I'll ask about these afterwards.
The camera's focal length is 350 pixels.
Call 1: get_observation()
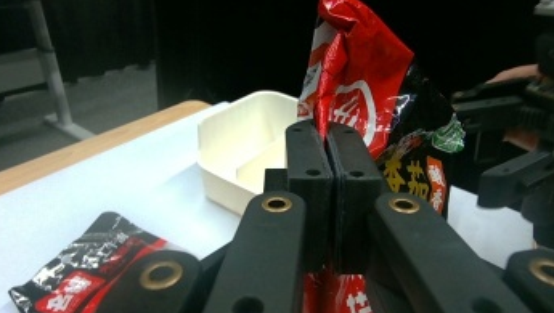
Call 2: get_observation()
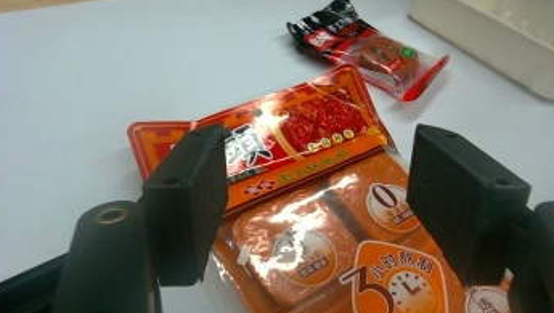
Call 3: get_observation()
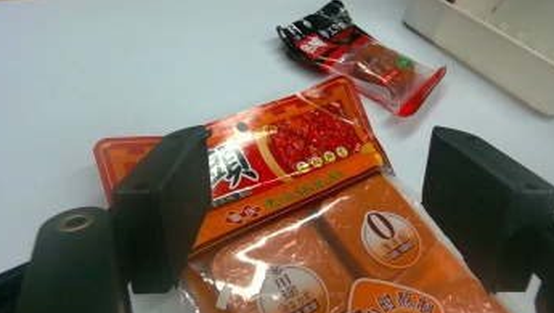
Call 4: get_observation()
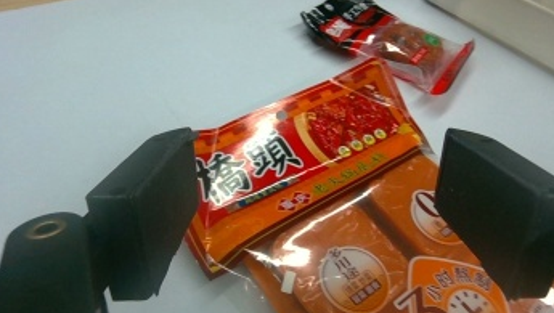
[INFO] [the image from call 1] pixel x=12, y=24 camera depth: 72 in
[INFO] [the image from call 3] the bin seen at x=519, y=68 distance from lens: 13 in
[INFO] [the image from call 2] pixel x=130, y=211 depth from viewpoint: 3 in
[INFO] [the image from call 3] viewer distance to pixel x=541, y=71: 13 in
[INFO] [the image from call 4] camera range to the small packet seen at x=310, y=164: 9 in
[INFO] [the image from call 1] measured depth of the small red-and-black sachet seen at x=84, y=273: 12 in
